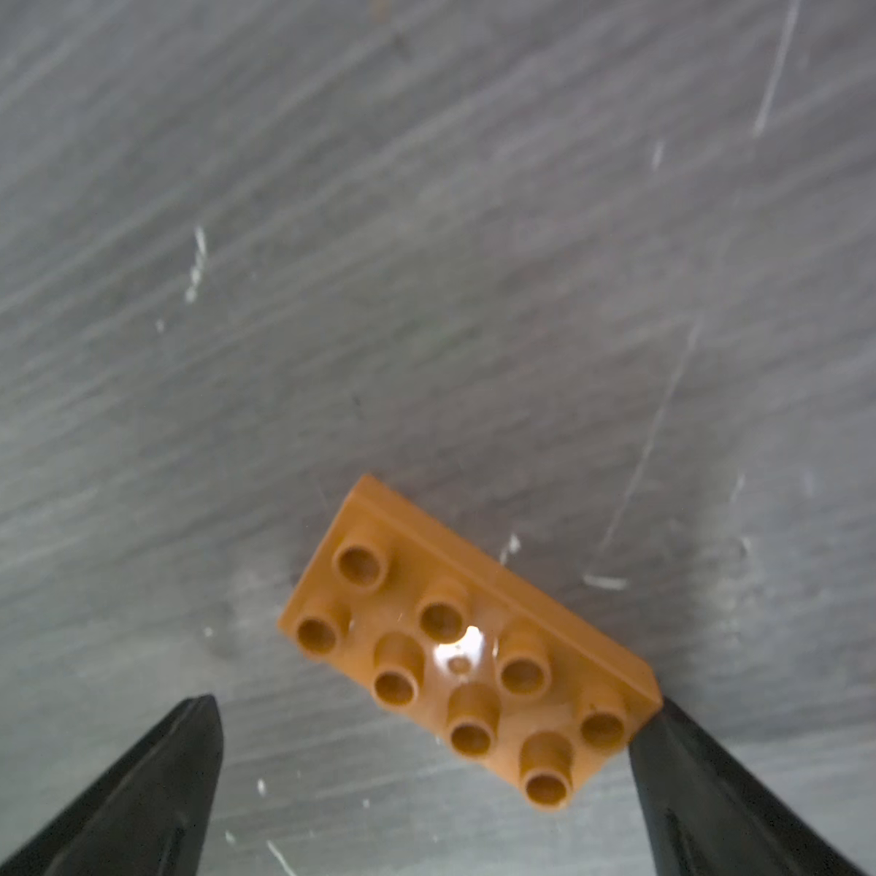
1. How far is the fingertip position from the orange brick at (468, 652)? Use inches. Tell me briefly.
Looks like 0.8 inches.
